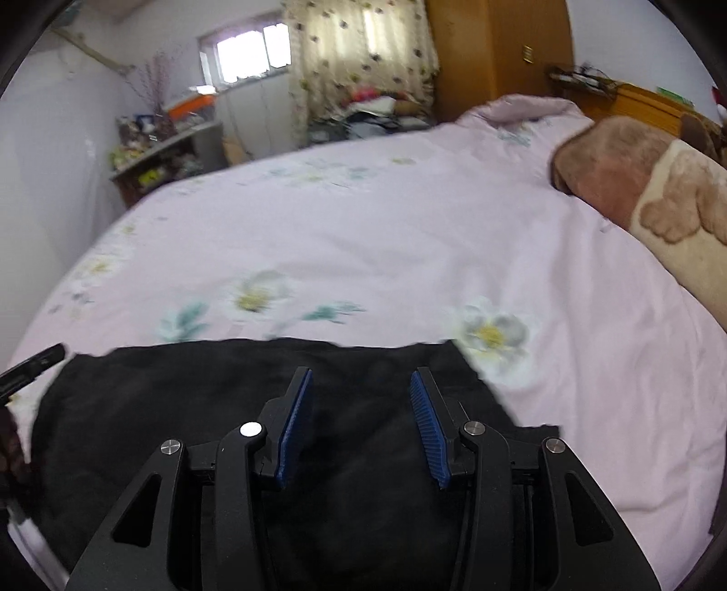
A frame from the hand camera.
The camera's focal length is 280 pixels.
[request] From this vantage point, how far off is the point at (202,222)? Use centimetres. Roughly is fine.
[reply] I'd estimate 52 centimetres.
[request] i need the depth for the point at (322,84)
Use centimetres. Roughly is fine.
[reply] Its depth is about 127 centimetres.
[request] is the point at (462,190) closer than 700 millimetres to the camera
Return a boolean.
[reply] True
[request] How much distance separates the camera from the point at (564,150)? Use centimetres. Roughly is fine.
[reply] I'd estimate 41 centimetres.
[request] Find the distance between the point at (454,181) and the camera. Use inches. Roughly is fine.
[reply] Roughly 19 inches from the viewpoint.
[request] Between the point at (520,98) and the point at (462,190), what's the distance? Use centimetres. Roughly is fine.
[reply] Roughly 56 centimetres.
